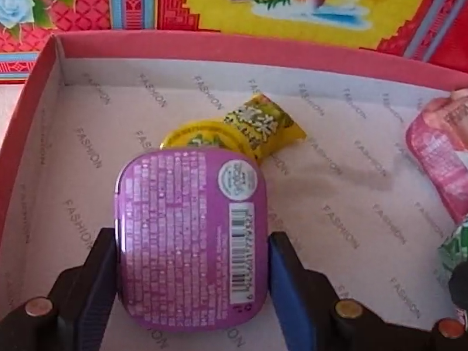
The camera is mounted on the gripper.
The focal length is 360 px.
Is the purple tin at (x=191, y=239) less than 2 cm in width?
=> Nope.
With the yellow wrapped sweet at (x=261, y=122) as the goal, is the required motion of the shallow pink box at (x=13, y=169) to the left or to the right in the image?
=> right
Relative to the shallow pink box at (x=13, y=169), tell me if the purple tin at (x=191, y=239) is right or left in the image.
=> right
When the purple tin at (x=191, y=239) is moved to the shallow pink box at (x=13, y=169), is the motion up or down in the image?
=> up
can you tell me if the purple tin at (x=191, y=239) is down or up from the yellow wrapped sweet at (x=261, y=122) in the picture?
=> down
